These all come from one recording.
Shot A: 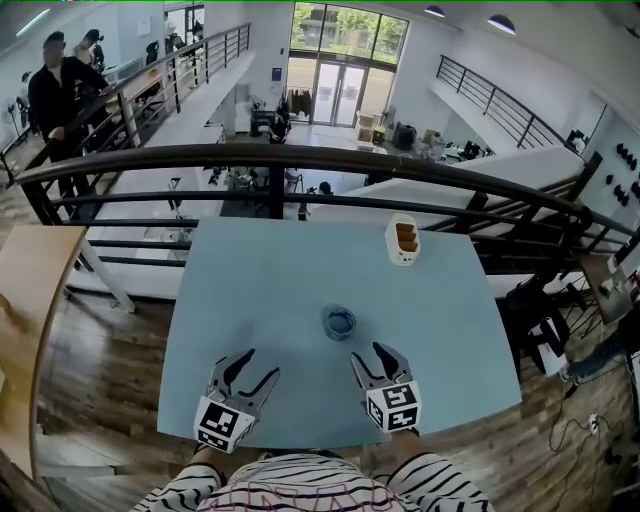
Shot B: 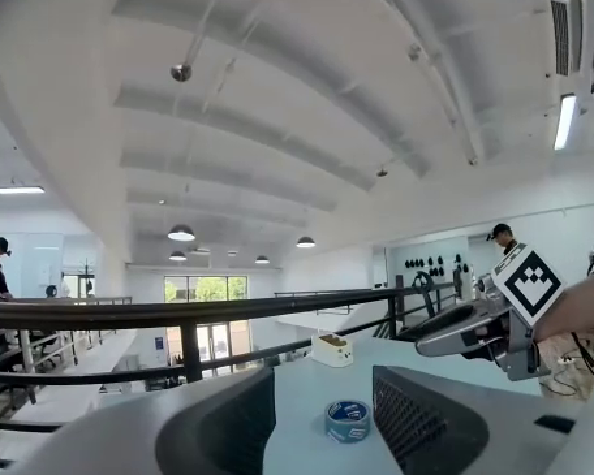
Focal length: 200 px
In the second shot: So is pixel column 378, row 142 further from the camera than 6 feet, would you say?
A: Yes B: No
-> A
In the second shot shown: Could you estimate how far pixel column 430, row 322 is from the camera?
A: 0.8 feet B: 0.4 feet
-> A
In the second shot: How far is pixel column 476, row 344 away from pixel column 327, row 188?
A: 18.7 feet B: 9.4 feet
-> A
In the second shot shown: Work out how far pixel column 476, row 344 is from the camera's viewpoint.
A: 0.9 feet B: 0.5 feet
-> B
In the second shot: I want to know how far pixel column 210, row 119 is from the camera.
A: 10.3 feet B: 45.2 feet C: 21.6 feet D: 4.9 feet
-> A
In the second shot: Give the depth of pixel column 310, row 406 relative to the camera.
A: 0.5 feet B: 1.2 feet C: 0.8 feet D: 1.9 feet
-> B
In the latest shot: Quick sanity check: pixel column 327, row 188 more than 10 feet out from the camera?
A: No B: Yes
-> B
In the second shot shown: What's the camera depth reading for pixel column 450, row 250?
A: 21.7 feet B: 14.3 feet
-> B
